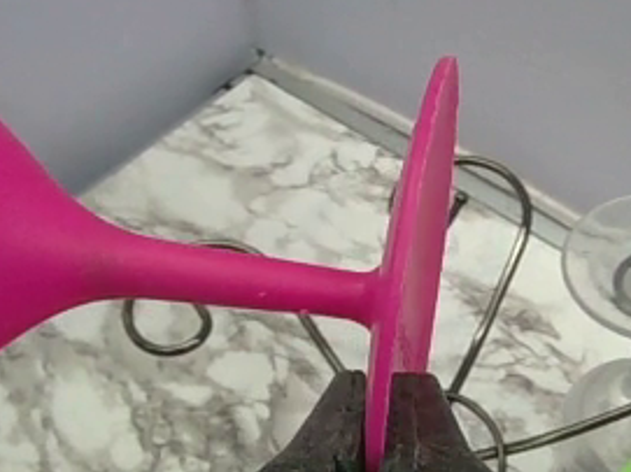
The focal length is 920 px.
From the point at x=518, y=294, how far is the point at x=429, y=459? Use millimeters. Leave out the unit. 642
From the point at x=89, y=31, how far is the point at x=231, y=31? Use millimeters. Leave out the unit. 169
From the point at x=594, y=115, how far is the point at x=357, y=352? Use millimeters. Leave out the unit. 259
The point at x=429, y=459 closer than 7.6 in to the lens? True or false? true
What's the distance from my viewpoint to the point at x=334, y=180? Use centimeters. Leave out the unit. 84
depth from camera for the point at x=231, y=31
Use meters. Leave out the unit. 0.98
